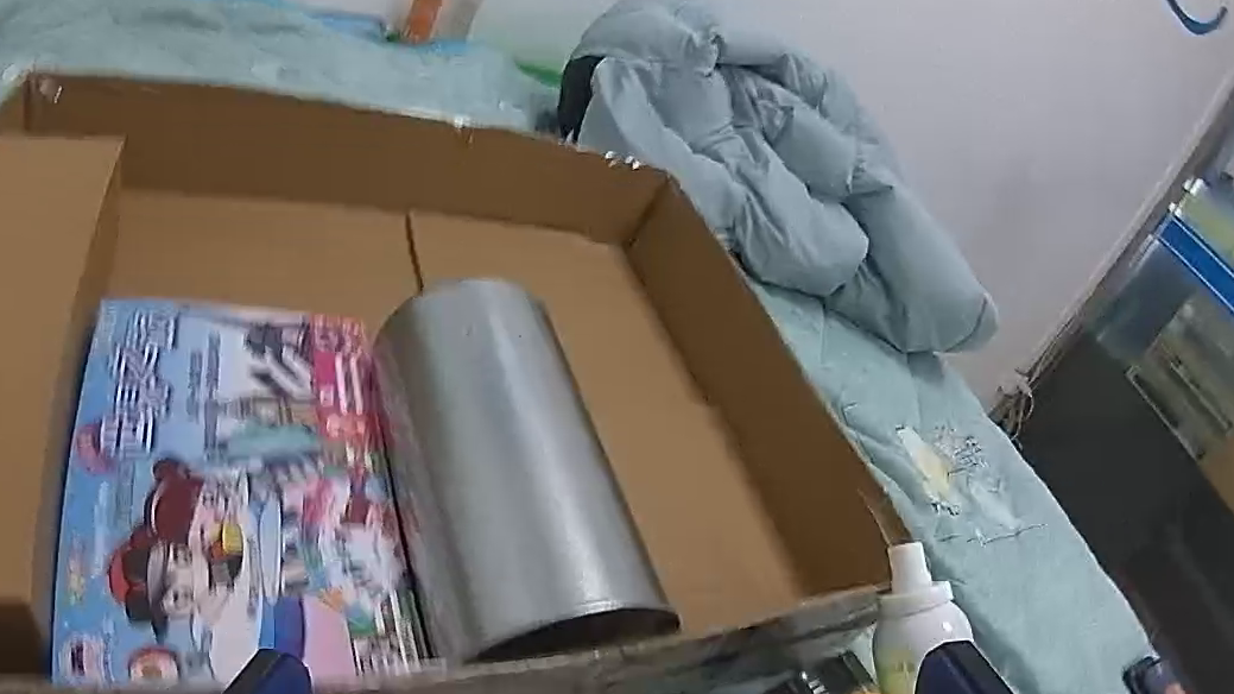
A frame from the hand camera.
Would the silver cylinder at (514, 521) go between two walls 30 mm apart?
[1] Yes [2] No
[2] No
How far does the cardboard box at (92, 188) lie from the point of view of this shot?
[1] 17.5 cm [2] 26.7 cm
[2] 26.7 cm
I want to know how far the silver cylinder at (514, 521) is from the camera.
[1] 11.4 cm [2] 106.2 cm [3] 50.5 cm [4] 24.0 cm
[4] 24.0 cm
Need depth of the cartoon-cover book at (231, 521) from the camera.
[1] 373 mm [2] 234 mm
[2] 234 mm
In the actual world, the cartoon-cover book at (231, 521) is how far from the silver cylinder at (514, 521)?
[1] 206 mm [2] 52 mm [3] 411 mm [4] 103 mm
[4] 103 mm
